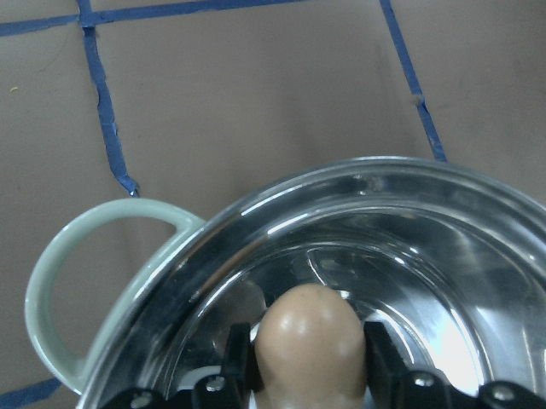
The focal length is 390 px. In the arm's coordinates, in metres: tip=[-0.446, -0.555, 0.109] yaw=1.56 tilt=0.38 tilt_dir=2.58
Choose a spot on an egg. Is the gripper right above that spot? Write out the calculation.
Egg: at (310, 344)
Spot straight below the gripper: (305, 347)
Offset right in the image ≈ -0.006 m
Offset up in the image ≈ 0.004 m
Image right, in the arm's axes = (cos(yaw), sin(yaw)) = (cos(1.56), sin(1.56)) = (0.011, 1.000)
Image up, in the arm's axes = (-sin(yaw), cos(yaw)) = (-1.000, 0.011)
Move = offset right · image right + offset up · image up = -0.006 · (0.011, 1.000) + 0.004 · (-1.000, 0.011) = (-0.004, -0.006) m
Target = tip + move = (-0.446, -0.555) + (-0.004, -0.006) = (-0.450, -0.561) m
Distance to move = √((-0.004)² + (-0.006)²) = 0.007 m
Lined up (within 0.02 m)? 0.007 < 0.02, so yes
